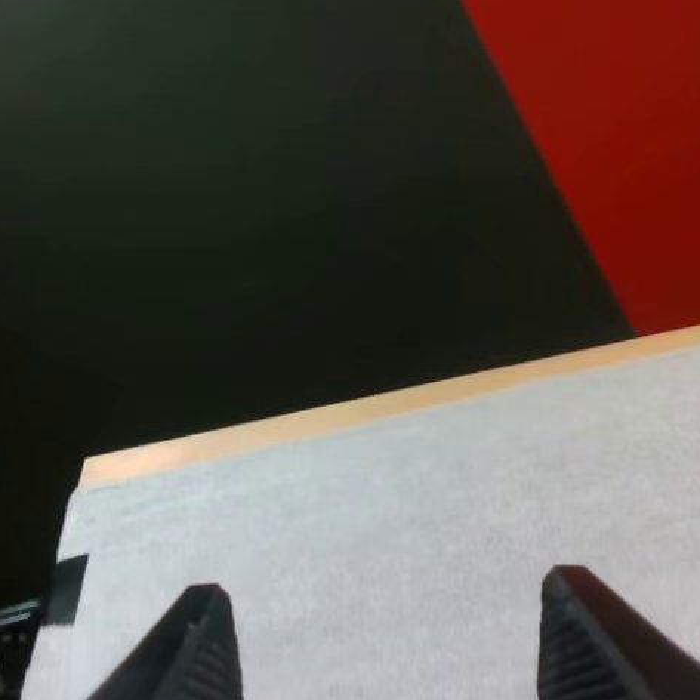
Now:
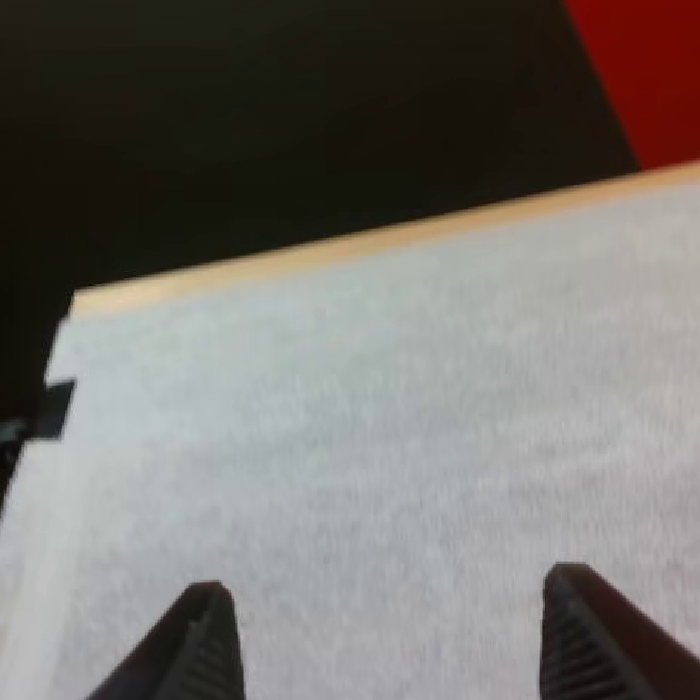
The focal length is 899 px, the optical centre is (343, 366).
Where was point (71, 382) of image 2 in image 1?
[83, 558]
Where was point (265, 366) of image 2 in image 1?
[273, 543]
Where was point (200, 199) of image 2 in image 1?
[203, 343]
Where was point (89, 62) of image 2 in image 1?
[99, 223]
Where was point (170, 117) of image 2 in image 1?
[176, 270]
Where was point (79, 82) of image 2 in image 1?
[89, 240]
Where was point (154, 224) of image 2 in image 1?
[159, 367]
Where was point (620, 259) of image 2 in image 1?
[610, 434]
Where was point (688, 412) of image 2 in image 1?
[682, 605]
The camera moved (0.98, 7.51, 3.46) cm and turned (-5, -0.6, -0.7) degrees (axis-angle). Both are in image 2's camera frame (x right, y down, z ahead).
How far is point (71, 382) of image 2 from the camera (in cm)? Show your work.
In image 1: (83, 558)
Lens distortion: small
With the camera's turn undone = (83, 558) rotated by (5, 0.6, 0.7) degrees = (95, 474)
Shift in y = 474 - 382 = 92 px
Pixels from centre = 474 - 366 = 108 px
Depth = (focal length * move down - pixels from centre * move ahead) / shift = (899 * 7.51 - 108 * 3.46) / 92 = (6751.49 - 373.68) / 92 = 6377.81 / 92 = 69.3 cm
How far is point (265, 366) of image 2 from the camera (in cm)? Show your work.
In image 1: (273, 543)
Lens distortion: small
With the camera's turn undone = (273, 543) rotated by (5, 0.6, 0.7) degrees = (282, 462)
Shift in y = 462 - 366 = 96 px
Pixels from centre = 462 - 366 = 96 px
Depth = (focal length * move down - pixels from centre * move ahead) / shift = (899 * 7.51 - 96 * 3.46) / 96 = (6751.49 - 332.16) / 96 = 6419.33 / 96 = 66.9 cm
